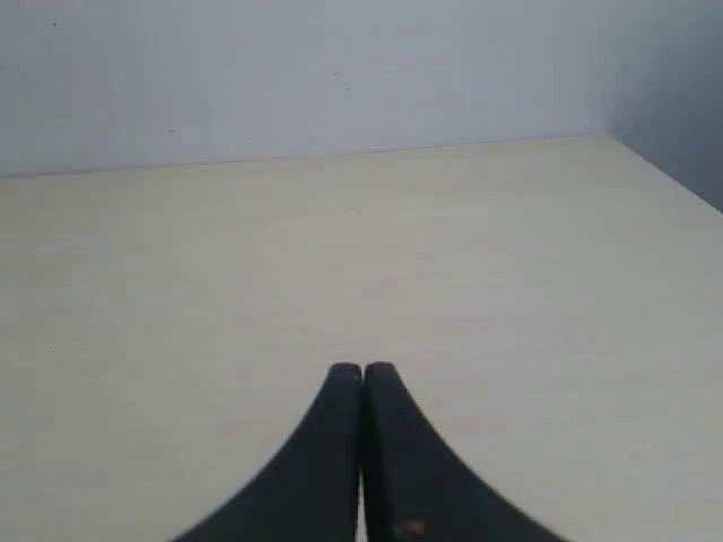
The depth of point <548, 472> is 31.7 centimetres.
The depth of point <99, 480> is 31.4 centimetres.
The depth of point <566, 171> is 65.0 centimetres.
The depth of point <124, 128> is 65.7 centimetres.
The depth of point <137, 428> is 34.4 centimetres.
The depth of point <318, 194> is 60.6 centimetres.
